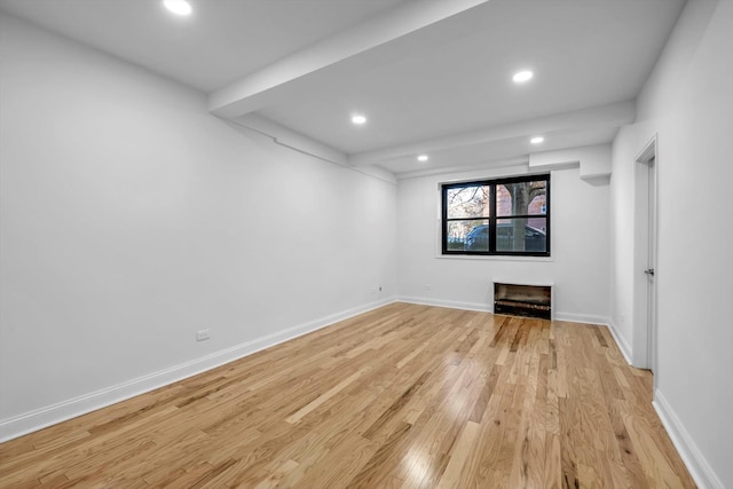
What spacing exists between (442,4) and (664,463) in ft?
9.31

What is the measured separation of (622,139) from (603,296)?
7.65 ft

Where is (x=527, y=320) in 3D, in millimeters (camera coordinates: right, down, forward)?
(2549, 1198, 4797)

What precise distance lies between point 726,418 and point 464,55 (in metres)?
2.58

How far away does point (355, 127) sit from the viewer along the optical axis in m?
3.83

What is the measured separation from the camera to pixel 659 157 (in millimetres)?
2264

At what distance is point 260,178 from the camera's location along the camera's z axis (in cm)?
355

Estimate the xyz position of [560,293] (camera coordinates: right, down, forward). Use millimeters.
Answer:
(3116, 790, 4859)

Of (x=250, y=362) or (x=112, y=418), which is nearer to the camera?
(x=112, y=418)

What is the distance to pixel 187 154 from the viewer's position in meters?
2.85

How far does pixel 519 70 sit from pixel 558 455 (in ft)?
9.19

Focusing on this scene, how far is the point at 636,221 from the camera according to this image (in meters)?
2.93

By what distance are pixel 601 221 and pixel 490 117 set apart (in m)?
2.65

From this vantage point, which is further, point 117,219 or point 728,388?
point 117,219

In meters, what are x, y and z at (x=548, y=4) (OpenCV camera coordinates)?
(1.01, -1.33, 1.68)

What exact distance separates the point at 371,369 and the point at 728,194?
8.73ft

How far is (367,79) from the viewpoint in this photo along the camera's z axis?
270cm

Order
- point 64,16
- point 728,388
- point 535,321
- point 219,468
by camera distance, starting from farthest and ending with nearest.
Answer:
point 535,321 → point 64,16 → point 219,468 → point 728,388

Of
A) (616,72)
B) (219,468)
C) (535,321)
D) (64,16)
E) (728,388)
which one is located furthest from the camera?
(535,321)

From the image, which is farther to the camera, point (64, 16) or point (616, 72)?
point (616, 72)

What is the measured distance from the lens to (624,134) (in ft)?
11.2

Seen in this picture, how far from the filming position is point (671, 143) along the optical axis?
6.70 ft

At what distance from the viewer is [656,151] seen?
2.32 meters
